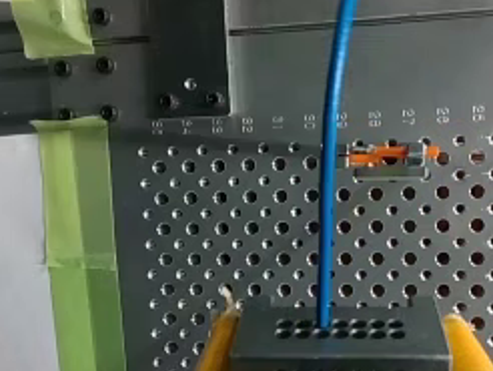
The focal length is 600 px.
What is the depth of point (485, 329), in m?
0.367
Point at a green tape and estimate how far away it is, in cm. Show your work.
Pixel: (49, 11)
Edge pixels: (17, 25), (87, 18)
Span in the image = √((87 − 17)² + (25 − 18)²) = 70 px
True span ≈ 4.7 cm
Depth = focal length × true span ÷ span in the image = 600 × 4.7 ÷ 70 = 40.3 cm
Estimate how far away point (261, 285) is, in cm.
38.8
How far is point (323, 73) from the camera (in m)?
0.362
